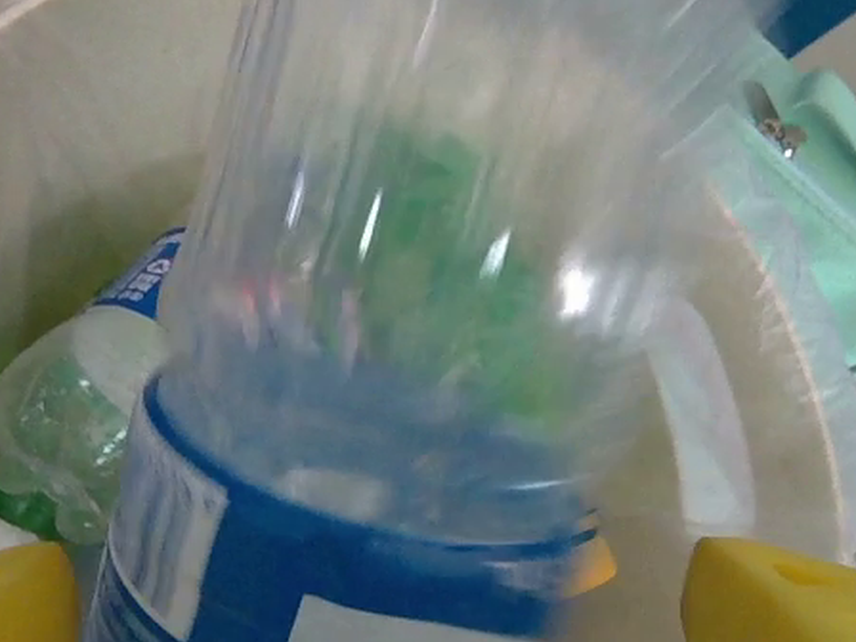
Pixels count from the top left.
If you read the photo like a line of English text, does the bottle located at <56, 407> come before or after the middle?
[a] before [b] after
-> a
Suppose the image is mirrored across its vertical midline. Is the bottle located at <56, 407> then right or left of centre?
[a] left [b] right
-> b
